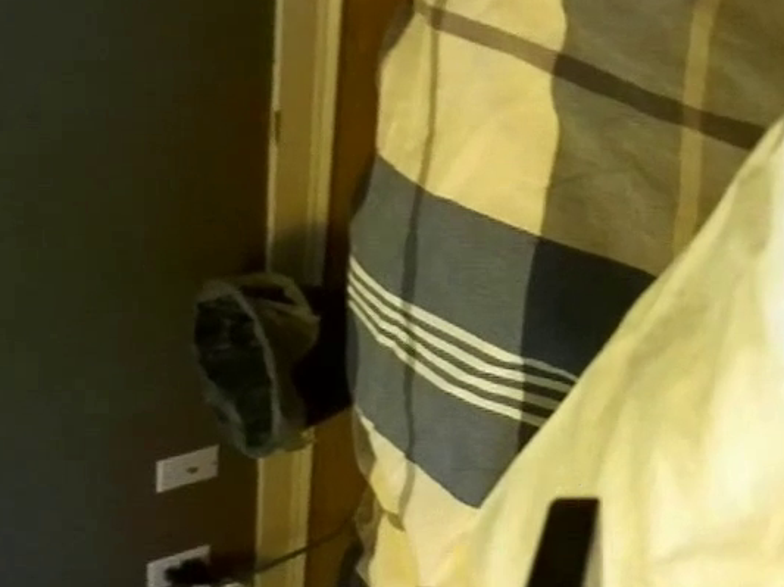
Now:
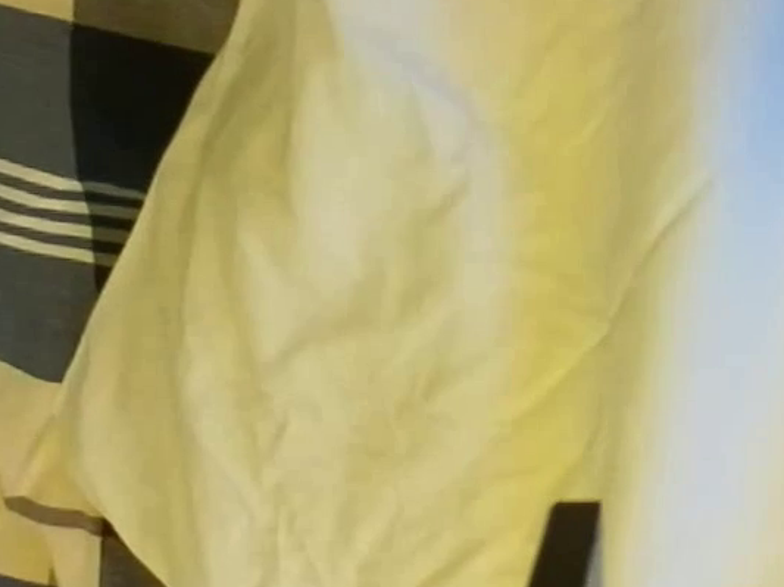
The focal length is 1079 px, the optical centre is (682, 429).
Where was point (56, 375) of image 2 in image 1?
[475, 503]
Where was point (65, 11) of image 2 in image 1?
[534, 226]
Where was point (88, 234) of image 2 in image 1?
[520, 397]
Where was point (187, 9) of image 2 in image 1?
[630, 236]
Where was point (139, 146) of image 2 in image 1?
[572, 336]
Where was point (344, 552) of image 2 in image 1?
out of view
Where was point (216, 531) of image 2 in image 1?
out of view
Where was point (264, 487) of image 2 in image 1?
out of view
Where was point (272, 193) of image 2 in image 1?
[686, 432]
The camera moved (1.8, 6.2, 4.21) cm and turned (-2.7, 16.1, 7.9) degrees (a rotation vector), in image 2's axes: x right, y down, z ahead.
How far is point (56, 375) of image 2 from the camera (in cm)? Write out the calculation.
Match in image 1: (475, 503)
Lens distortion: small
Corrected for the turn = (475, 503) rotated by (2.7, -16.1, -7.9) degrees = (146, 509)
Disparity in y = 509 − 375 = 134 px
Pixels from centre = 509 − 429 = 80 px
Depth = (focal length × move down − pixels from centre × move ahead) ÷ disparity = (1079 × 6.2 − 80 × 4.21) ÷ 134 = (6689.8 − 336.8) ÷ 134 = 6353 ÷ 134 = 47.4 cm
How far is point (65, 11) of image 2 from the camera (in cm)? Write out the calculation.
Match in image 1: (534, 226)
Lens distortion: small
Corrected for the turn = (534, 226) rotated by (2.7, -16.1, -7.9) degrees = (167, 199)
Disparity in y = 199 − 11 = 188 px
Pixels from centre = 199 − 429 = -230 px
Depth = (focal length × move down − pixels from centre × move ahead) ÷ disparity = (1079 × 6.2 − (-230) × 4.21) ÷ 188 = (6689.8 − (-968.3)) ÷ 188 = 7658.1 ÷ 188 = 40.7 cm
